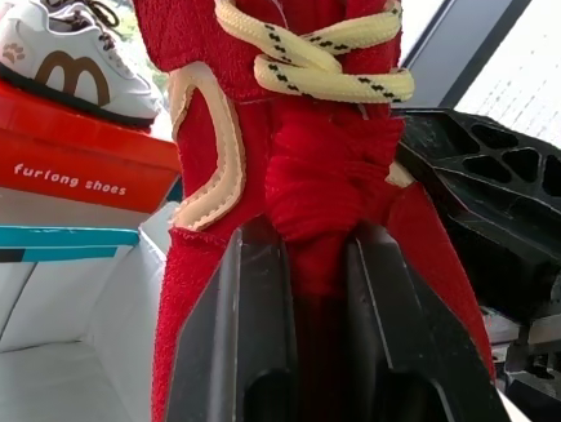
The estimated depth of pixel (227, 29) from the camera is 9.3 centimeters.
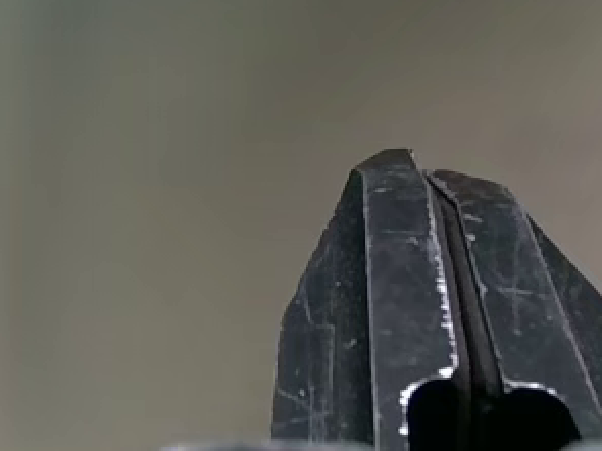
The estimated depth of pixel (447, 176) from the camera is 8.1 centimeters.
